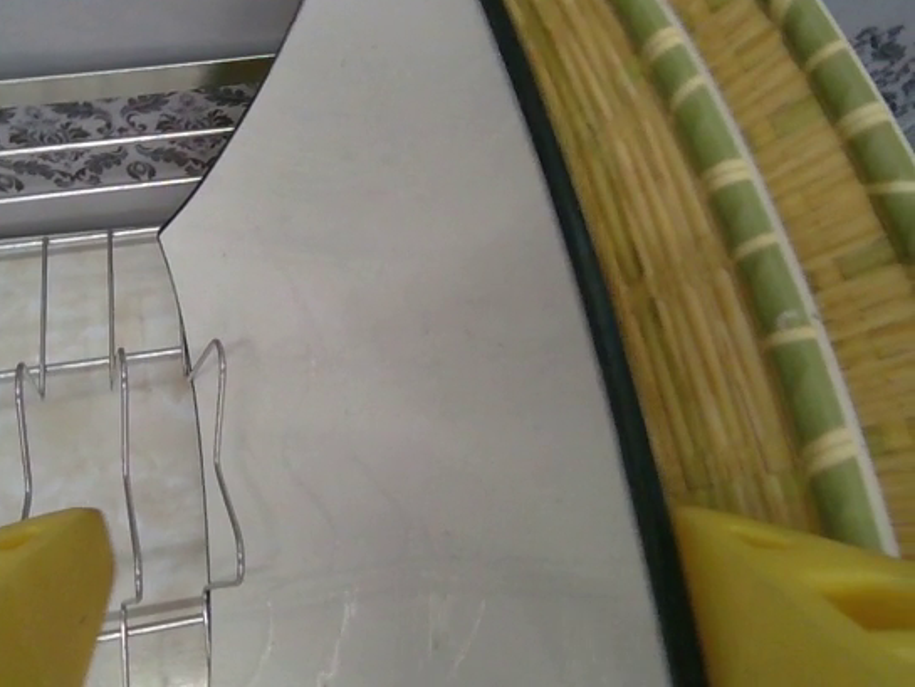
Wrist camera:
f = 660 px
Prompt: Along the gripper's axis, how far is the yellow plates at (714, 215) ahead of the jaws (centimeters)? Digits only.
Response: 4.1

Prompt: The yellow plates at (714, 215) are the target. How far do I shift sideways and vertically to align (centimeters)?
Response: right 5.9, up 3.4

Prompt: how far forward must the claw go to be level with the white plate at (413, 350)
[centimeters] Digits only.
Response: 6.2

